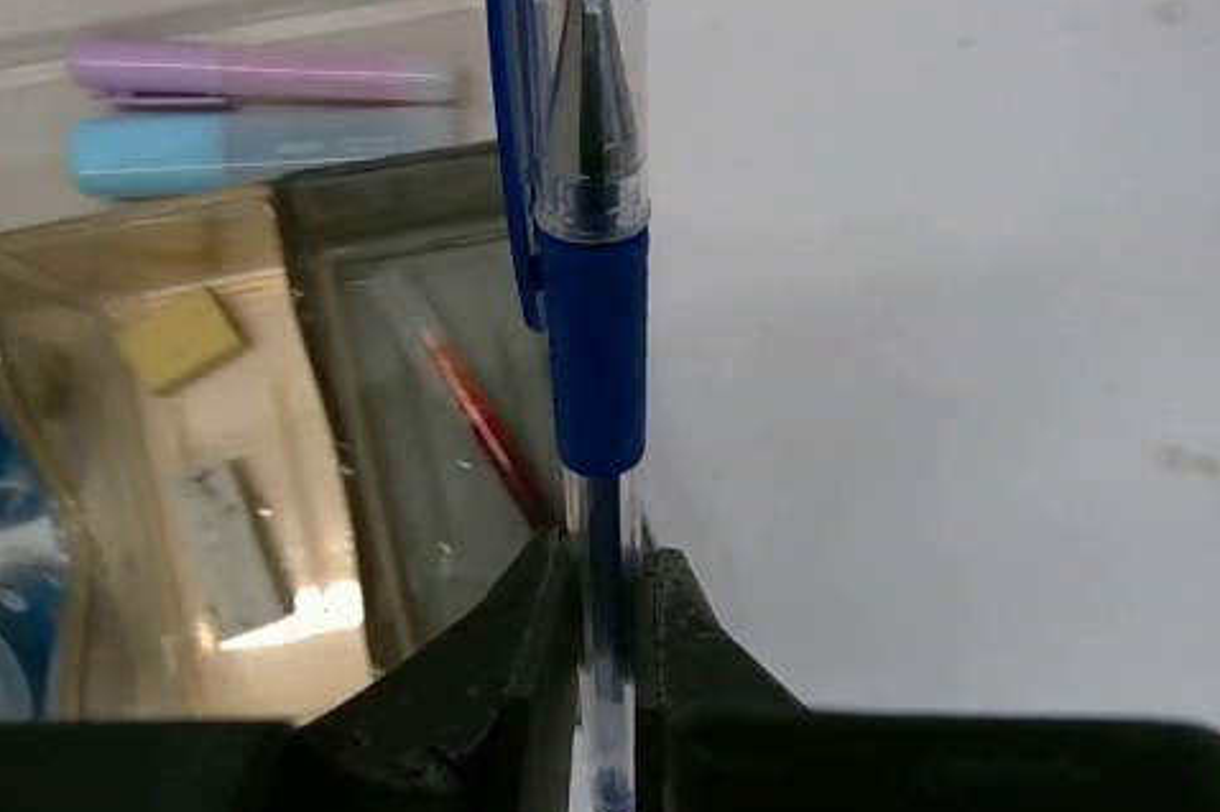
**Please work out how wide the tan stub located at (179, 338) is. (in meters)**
0.034

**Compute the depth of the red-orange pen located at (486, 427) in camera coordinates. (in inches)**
13.1

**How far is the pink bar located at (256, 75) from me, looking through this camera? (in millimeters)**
310

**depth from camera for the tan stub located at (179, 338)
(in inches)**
12.2

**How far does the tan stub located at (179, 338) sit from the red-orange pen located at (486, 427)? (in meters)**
0.098

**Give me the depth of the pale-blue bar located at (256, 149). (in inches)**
12.3

